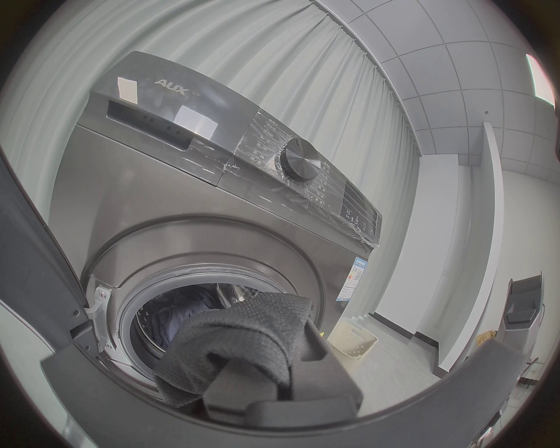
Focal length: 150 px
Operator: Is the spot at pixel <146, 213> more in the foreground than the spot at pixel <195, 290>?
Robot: yes
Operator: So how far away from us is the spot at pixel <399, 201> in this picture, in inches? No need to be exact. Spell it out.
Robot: sixty-one inches
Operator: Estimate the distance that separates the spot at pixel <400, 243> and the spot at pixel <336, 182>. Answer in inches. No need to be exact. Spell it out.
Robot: ninety inches
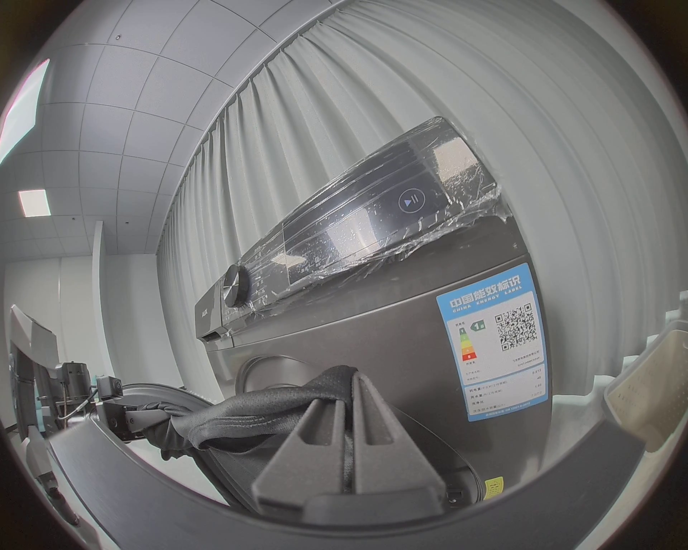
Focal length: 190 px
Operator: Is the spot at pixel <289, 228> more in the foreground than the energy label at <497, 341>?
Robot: no
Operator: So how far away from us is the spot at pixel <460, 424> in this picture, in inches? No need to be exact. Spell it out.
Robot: four inches
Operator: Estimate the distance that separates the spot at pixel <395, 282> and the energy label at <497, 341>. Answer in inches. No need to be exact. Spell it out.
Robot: three inches
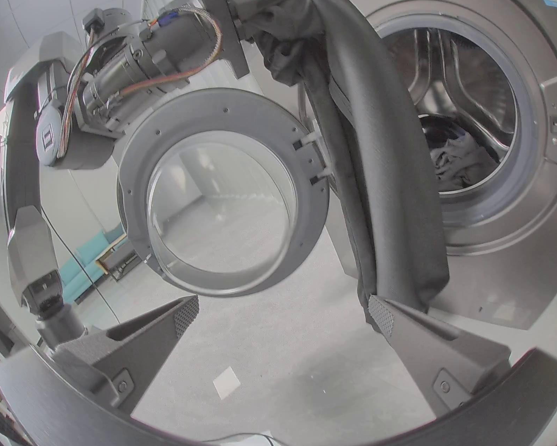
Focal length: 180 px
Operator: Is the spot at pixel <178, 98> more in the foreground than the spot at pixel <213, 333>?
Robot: yes
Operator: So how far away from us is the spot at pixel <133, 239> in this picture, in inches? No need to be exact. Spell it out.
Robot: thirteen inches
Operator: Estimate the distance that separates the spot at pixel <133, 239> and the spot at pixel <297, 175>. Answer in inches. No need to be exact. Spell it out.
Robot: fifteen inches
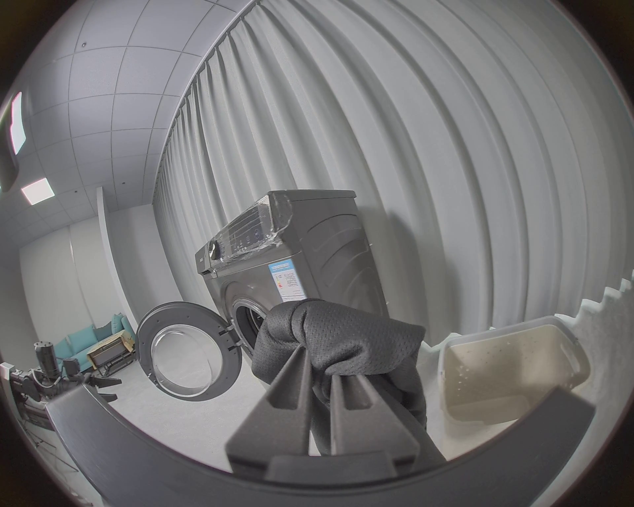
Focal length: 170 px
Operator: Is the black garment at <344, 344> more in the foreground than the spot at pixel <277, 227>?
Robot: yes
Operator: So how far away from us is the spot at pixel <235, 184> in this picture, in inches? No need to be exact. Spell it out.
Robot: forty-five inches
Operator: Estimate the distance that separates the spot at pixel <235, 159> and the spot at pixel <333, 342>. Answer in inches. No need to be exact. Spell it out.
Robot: fifty-six inches
